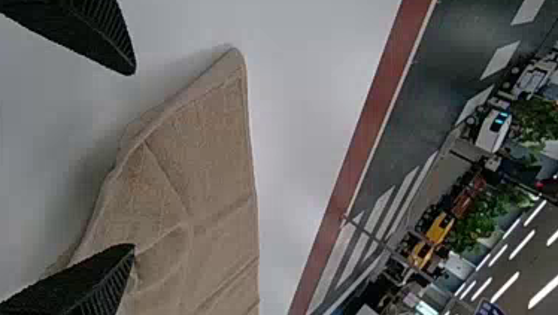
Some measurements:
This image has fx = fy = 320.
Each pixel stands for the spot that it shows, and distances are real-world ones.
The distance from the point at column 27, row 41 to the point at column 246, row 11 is 0.6 ft.
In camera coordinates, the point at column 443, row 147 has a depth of 21.6 ft.
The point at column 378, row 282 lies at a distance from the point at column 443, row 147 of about 15.9 ft.
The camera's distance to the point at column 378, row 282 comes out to 31.1 ft.
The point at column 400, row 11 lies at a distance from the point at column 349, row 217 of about 8.4 ft.
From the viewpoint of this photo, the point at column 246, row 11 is 1.0 ft away.
